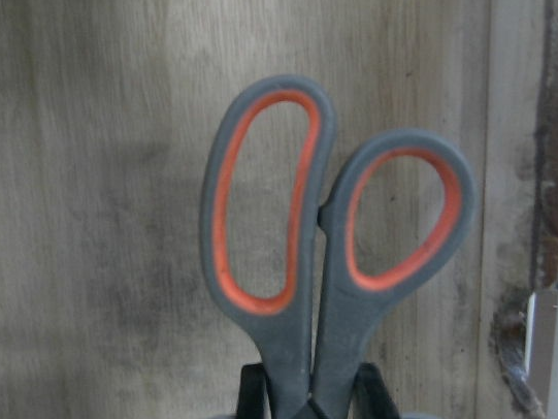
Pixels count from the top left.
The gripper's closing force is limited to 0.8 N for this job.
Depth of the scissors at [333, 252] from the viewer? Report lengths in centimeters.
Approx. 13.4 cm

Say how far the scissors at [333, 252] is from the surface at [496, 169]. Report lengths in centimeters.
Approx. 6.7 cm

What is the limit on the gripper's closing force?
The closing force is limited to 0.8 N.

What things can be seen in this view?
Grey and orange scissors, dark gripper tips, a wooden surface

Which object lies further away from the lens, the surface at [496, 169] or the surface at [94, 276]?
The surface at [94, 276]

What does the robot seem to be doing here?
Gripping or picking up scissors

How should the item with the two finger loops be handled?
Keep the blades closed and pointed away from people

